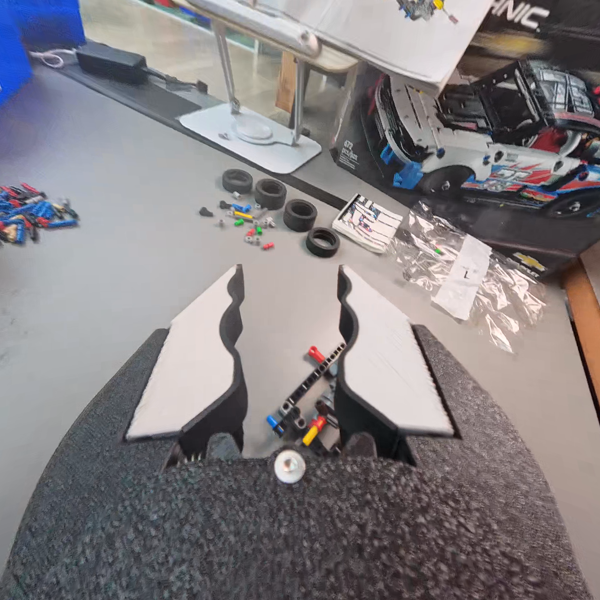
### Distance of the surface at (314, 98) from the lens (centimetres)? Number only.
277.4

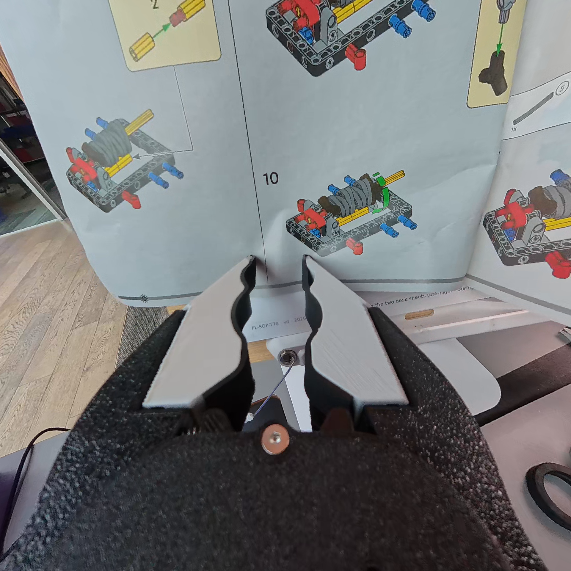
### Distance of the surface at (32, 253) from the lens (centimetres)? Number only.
238.6

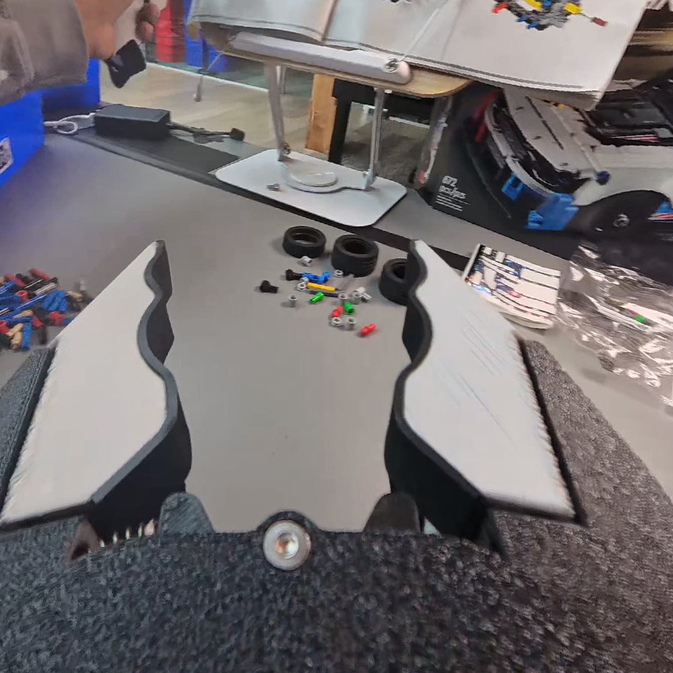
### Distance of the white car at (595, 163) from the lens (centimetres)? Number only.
40.9

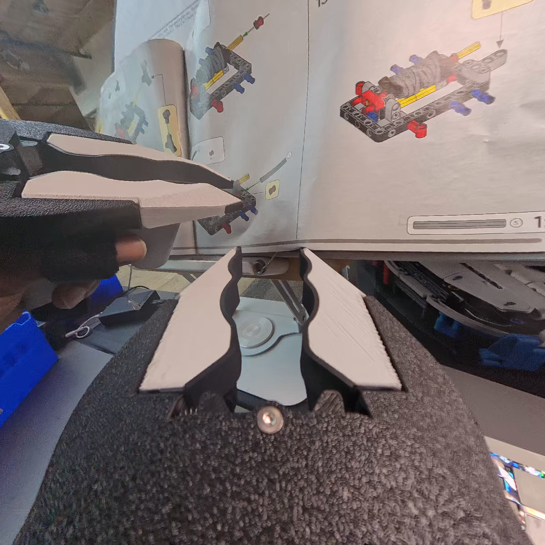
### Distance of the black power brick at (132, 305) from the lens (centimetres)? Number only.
48.5

